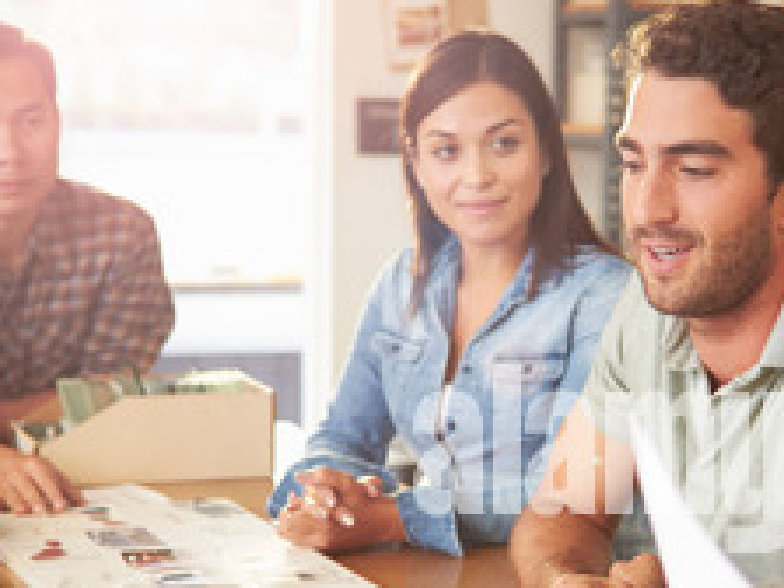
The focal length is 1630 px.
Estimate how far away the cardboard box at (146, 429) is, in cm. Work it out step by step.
Endpoints: (18, 440), (275, 425)
Actual span ≈ 38.3 cm
Span in pixels = √((275 − 18)² + (440 − 425)²) = 257 px
Depth = focal length × actual span ÷ span in pixels = 1630 × 38.3 ÷ 257 = 242.9 cm
